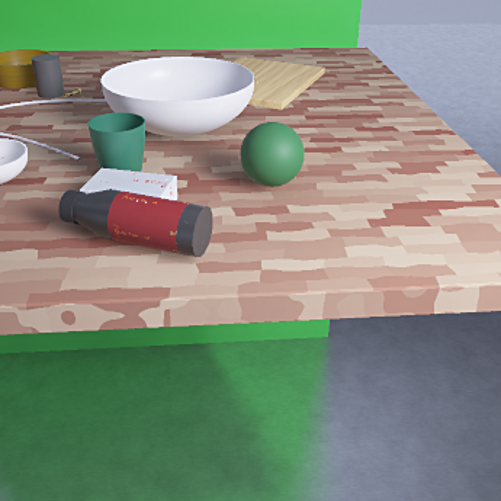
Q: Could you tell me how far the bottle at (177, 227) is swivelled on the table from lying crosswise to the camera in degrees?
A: 19 degrees
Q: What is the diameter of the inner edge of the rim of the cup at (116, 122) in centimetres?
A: 5.6 cm
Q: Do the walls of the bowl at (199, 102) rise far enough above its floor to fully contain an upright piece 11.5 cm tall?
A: No
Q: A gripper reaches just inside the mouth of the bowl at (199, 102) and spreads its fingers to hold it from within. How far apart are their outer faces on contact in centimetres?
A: 18.7 cm
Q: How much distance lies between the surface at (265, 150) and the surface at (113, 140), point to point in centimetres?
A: 15.2 cm
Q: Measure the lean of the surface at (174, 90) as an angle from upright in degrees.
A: 48 degrees
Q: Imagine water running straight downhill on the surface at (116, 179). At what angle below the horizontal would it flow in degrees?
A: 0 degrees
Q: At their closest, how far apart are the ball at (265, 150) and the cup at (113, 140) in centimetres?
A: 10.1 cm
